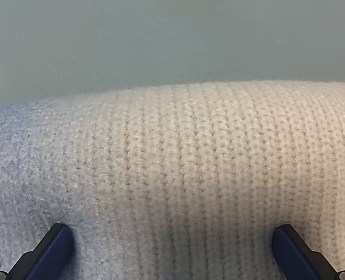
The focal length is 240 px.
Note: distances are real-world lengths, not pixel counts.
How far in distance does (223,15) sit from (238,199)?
8.26 inches

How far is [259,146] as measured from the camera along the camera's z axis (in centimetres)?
10.0

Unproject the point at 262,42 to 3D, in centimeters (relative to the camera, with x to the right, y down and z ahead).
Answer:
(8.9, -9.7, 21.0)

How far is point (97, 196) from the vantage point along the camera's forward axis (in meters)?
0.105

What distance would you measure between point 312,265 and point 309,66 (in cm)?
18.9

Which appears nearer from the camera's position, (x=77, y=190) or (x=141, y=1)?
(x=77, y=190)

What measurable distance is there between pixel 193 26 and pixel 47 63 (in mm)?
156

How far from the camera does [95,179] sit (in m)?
0.104

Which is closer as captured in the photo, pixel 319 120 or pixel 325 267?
pixel 325 267

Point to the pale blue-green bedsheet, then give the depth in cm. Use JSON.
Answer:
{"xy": [170, 16], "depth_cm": 23.5}

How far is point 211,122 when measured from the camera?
0.105 metres

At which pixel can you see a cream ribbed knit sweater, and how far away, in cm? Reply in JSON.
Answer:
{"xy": [208, 197], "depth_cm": 10.0}

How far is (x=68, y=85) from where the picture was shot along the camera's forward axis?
200 millimetres

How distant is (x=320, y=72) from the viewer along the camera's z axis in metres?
0.192

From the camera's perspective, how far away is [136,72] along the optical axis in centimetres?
20.0

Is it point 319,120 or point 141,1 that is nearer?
point 319,120

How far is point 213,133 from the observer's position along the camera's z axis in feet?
0.339

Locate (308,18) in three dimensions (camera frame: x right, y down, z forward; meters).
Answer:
(0.167, -0.153, 0.232)
